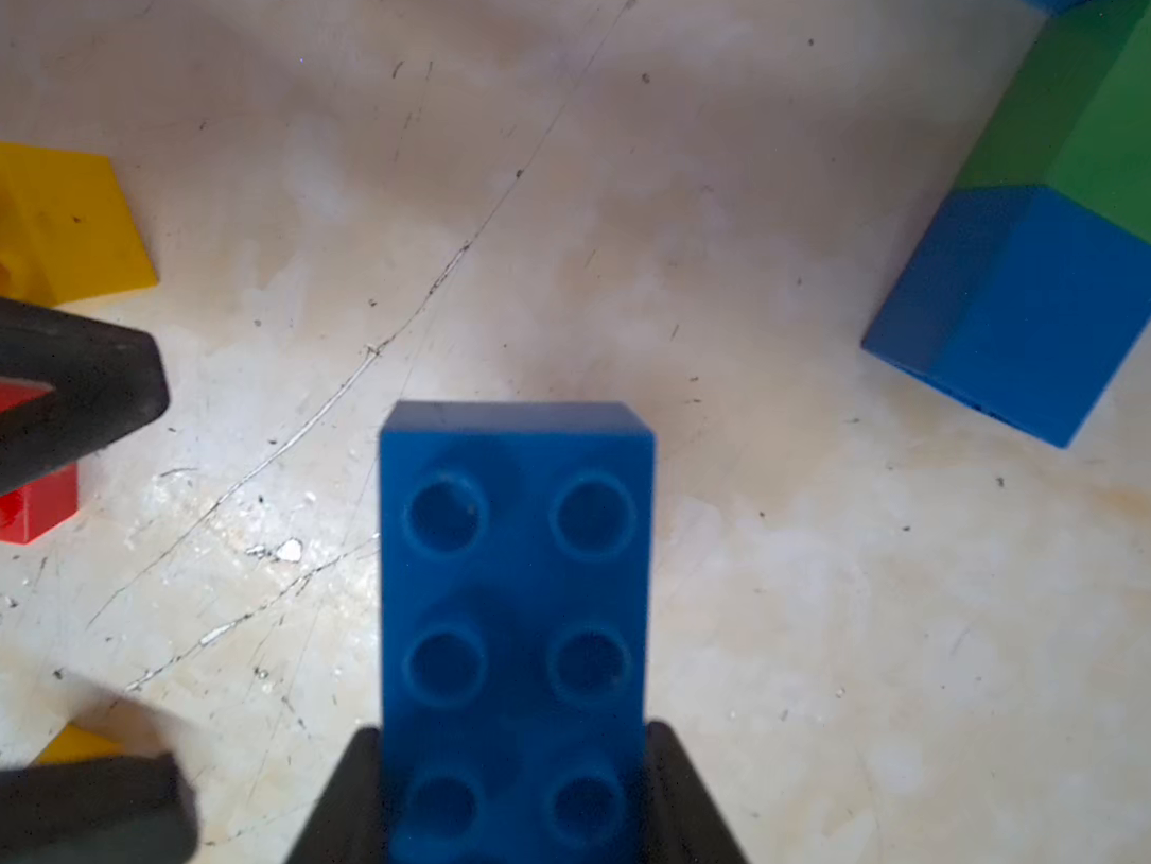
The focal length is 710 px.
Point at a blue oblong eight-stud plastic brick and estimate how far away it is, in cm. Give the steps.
Position in the image: (513, 486)
Opposite edges: (383, 687), (642, 690)
Span in pixels = √((642 − 383)² + (690 − 687)²) = 259 px
True span ≈ 3.0 cm
Depth = focal length × true span / span in pixels = 710 × 3.0 / 259 = 8.2 cm
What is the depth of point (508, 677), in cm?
8.2
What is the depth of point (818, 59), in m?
0.16
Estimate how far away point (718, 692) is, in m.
0.19
